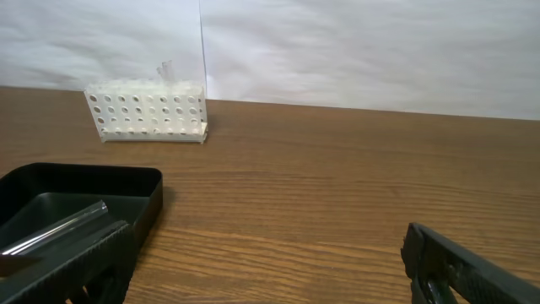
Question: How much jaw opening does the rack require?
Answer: 10.3 centimetres

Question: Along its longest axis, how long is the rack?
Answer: 19.3 centimetres

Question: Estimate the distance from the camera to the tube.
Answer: 30.6 centimetres

